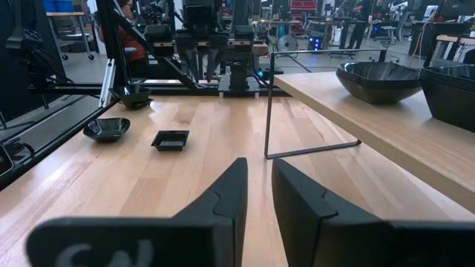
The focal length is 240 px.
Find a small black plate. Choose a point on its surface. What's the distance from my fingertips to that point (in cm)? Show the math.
Where the fingertips would meet: pixel (261, 173), depth ≈ 10.9 cm
Small black plate: pixel (171, 139), depth ≈ 52.3 cm
Forward = object depth - fingertip depth = 52.3 - 10.9 = 41.4 cm
Right of the fingertips ≈ -15.5 cm
Down from the fingertips ≈ -0.2 cm
Straight-line distance = √(forward² + right² + down²) = √(41.4² + (-15.5)² + (-0.2)²) = 44.2 cm
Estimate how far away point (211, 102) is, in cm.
75.8
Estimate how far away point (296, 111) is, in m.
0.681
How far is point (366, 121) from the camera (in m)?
0.230
